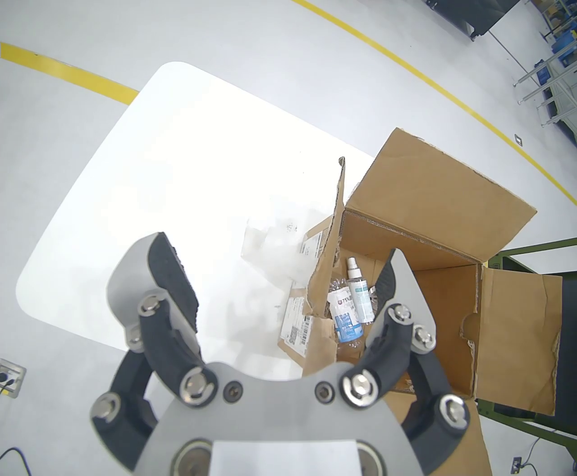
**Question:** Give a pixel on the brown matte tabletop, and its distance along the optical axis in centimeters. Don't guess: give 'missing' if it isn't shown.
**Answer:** missing

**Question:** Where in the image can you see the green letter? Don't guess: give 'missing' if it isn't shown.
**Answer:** missing

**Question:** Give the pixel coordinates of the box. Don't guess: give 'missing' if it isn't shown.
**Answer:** <414, 192>

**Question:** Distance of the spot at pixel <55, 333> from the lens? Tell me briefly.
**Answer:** Looking through the camera, the spot at pixel <55, 333> is about 73.9 cm away.

